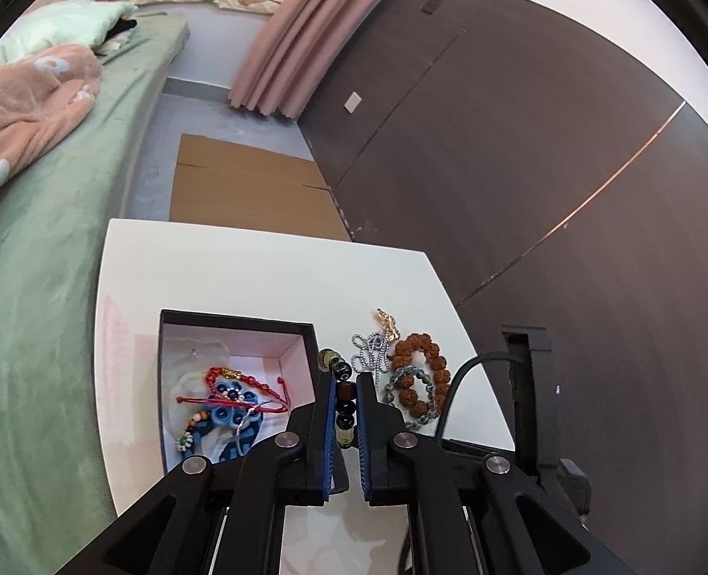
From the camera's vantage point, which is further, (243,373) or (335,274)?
(335,274)

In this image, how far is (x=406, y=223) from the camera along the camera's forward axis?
976 millimetres

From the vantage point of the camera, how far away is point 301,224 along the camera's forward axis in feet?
3.54

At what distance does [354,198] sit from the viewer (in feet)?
3.88

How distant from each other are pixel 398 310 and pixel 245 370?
8.18 inches

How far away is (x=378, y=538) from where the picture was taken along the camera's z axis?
0.18 metres

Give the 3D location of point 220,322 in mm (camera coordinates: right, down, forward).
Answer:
(-82, 21, 172)

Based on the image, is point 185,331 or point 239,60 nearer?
point 185,331

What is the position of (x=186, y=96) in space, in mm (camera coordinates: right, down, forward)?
(-871, -1030, 1180)

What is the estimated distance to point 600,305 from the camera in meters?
0.51

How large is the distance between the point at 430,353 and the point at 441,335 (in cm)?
6.0

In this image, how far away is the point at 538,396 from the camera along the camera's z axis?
0.14m

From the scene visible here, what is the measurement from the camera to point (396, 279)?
0.40 m

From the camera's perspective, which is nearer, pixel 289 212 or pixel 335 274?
pixel 335 274

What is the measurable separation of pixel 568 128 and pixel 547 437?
2.583 feet

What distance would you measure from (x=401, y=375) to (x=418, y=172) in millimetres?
816

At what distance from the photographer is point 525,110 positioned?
2.077 ft

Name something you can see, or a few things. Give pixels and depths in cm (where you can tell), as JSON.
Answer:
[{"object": "dark beaded bracelet", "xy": [344, 406]}, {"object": "dark wardrobe", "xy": [537, 159], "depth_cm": 62.8}, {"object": "black box", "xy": [239, 322], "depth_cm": 17.9}, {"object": "green bed", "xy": [49, 257]}]
